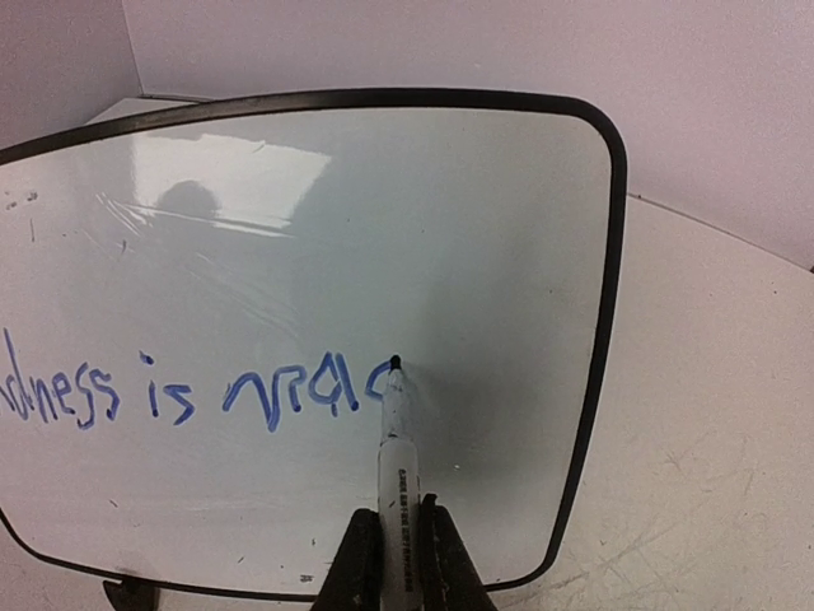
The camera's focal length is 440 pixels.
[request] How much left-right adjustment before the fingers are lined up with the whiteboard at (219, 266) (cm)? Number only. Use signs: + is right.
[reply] -5
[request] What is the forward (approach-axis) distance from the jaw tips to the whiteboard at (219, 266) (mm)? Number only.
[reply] 51
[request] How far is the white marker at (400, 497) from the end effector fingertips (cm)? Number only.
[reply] 1
